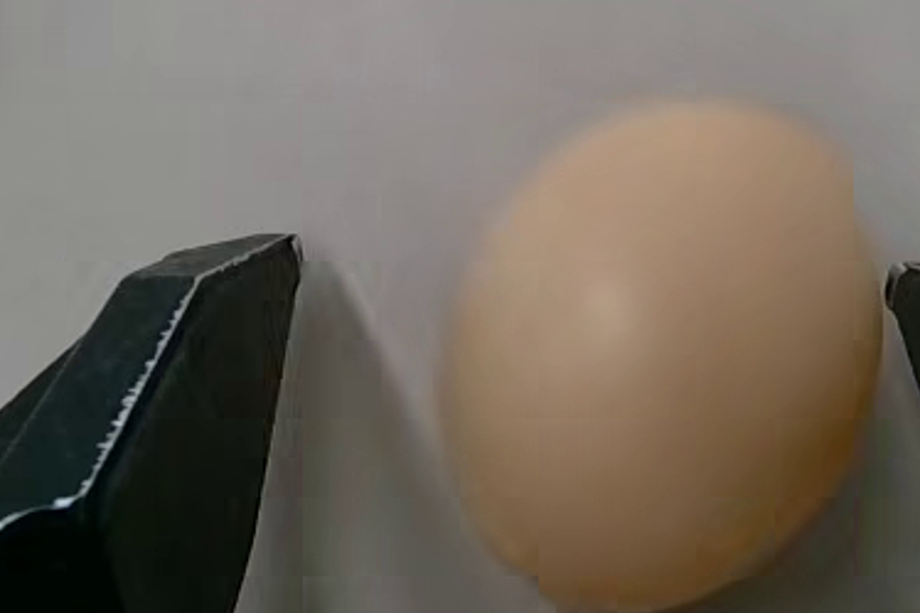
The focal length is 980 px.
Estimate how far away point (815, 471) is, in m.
0.09
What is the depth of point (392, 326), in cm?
10.5
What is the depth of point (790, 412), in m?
0.08
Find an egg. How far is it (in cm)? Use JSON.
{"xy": [667, 331], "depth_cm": 8.1}
